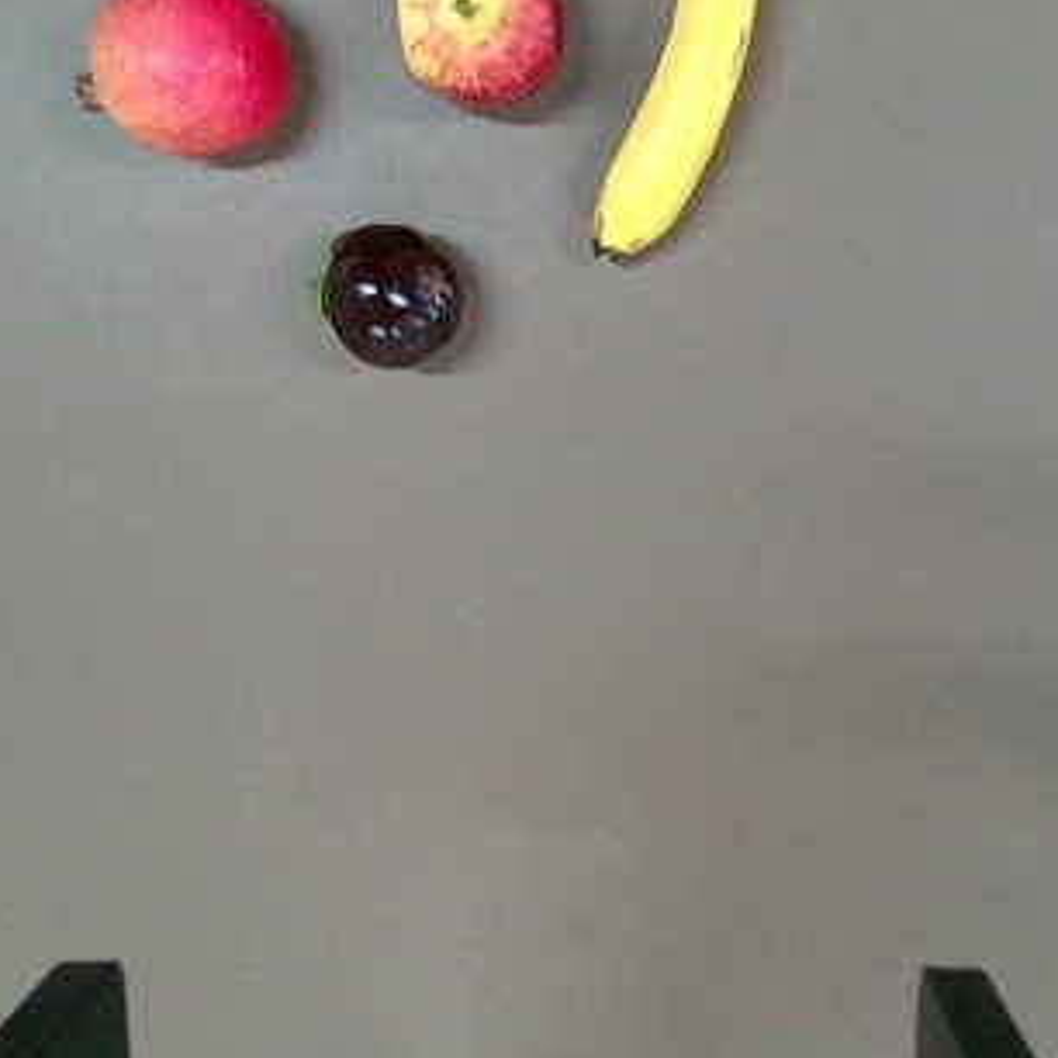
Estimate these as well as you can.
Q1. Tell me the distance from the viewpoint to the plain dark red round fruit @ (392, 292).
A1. 557 mm

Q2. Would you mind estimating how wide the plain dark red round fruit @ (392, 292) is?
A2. 59 mm

